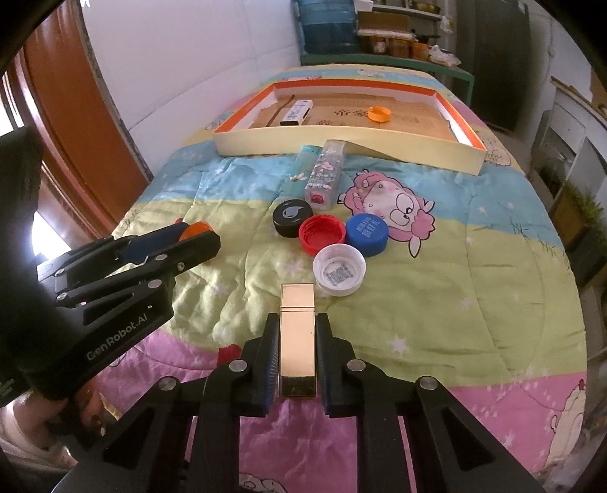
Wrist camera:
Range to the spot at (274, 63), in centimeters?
54.9cm
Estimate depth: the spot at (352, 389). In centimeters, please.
7.2cm
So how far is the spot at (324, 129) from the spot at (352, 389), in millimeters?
212mm
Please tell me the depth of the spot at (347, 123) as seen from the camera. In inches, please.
10.1in
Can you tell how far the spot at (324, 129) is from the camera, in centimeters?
19.9cm
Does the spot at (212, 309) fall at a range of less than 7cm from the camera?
no
